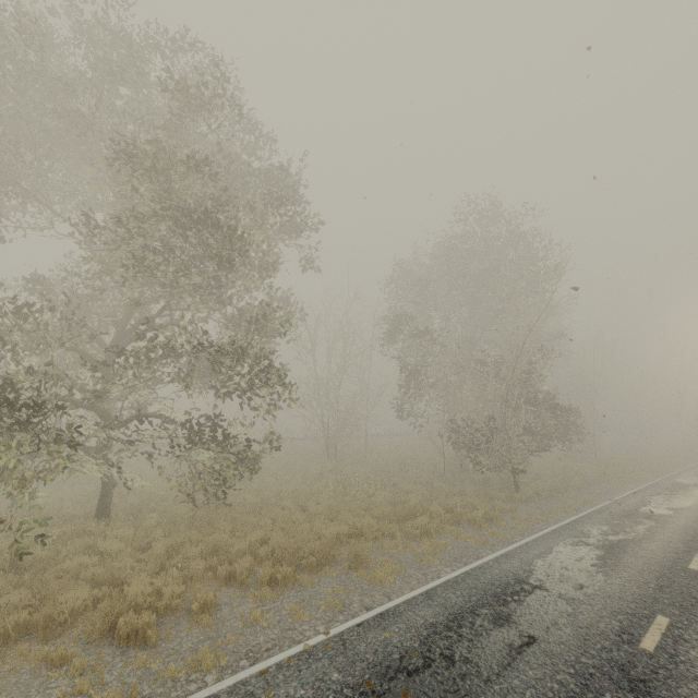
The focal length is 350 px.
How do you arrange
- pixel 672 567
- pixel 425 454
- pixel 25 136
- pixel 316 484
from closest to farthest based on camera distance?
pixel 672 567 → pixel 25 136 → pixel 316 484 → pixel 425 454

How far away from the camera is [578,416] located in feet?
70.9

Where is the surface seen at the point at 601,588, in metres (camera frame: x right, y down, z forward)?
(5.60, 5.31, 7.74)

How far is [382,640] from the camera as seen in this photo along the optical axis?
588cm

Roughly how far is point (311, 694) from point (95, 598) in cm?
541

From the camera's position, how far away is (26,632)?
6.23 metres

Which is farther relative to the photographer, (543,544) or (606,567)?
(543,544)

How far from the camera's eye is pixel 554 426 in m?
21.3

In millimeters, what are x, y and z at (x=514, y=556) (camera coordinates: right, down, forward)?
(4516, 5679, 9539)

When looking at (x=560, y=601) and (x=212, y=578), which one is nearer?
(x=560, y=601)

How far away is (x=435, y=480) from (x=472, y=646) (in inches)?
542

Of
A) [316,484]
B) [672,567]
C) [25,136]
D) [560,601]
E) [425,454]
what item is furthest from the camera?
[425,454]

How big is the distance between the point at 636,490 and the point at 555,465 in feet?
20.9

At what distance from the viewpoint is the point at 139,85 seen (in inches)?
426

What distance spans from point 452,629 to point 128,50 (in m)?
16.4

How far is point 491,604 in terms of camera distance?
23.1 ft

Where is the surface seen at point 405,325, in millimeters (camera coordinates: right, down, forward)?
(3380, -1411, 21000)

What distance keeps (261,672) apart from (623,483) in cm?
2406

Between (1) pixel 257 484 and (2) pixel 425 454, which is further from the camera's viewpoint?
(2) pixel 425 454

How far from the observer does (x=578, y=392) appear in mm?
30125

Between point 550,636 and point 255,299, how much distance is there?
14117 mm

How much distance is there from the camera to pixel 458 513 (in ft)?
41.3
